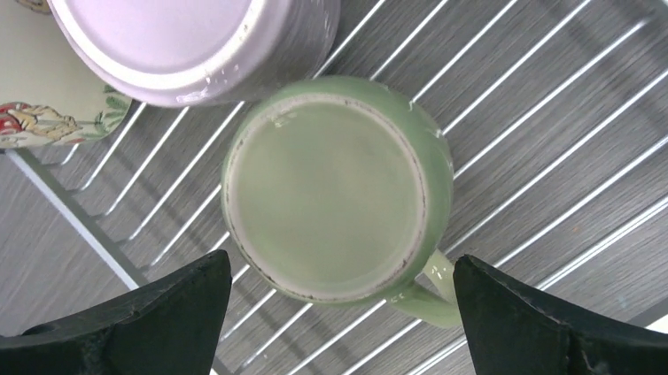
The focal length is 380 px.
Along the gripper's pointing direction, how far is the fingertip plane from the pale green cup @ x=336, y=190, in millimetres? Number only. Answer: 7
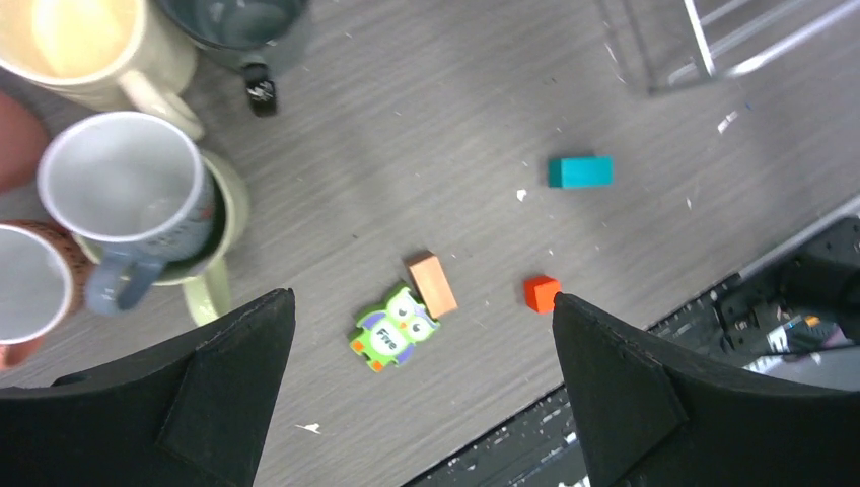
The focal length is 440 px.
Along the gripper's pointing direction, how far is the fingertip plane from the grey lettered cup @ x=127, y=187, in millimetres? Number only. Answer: 100
